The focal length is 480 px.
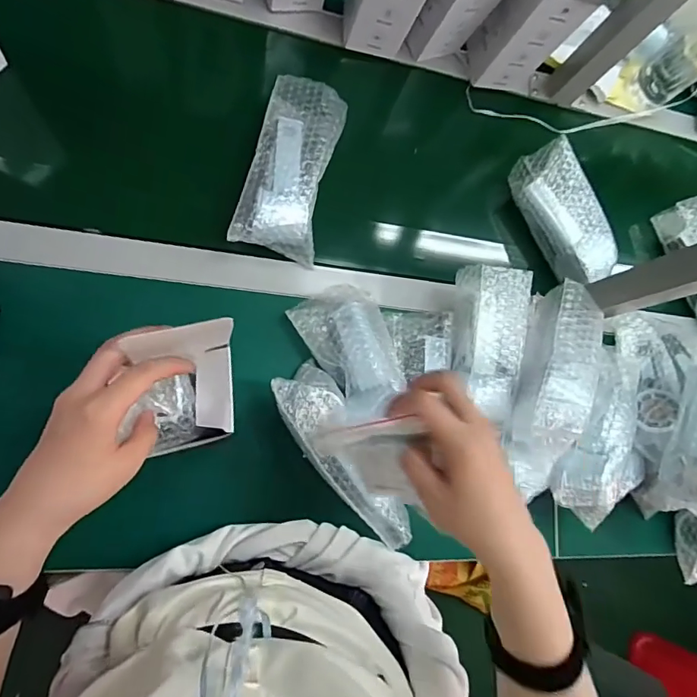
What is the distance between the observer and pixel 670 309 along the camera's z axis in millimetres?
734

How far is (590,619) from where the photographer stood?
1.587 meters

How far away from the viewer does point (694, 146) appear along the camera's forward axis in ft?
2.737

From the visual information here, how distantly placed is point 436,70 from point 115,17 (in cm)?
44.3

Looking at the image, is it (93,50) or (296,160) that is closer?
(296,160)

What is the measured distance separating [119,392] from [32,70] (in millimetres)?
568

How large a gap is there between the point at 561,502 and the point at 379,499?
0.696 feet

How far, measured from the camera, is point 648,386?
59.3 centimetres

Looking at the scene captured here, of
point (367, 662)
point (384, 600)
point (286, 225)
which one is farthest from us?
point (286, 225)

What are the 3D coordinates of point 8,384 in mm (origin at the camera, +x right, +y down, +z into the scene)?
(-342, 36, 479)

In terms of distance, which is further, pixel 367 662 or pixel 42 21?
pixel 42 21

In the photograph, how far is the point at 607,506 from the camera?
534 mm

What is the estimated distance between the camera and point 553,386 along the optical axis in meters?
0.502

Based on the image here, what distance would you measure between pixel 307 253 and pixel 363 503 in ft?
0.922

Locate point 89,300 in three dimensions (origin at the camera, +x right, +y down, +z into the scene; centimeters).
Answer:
(-28.4, -5.3, 52.1)

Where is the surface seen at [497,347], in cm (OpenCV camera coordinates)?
(16.5, -0.1, 52.8)

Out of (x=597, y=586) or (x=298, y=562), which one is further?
(x=597, y=586)

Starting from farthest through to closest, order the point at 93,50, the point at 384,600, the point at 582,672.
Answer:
the point at 93,50
the point at 384,600
the point at 582,672

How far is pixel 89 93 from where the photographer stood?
27.31 inches

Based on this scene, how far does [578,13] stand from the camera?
545mm

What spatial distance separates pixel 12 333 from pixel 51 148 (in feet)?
1.243

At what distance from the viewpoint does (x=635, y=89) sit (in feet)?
2.455

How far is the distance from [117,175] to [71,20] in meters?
0.261
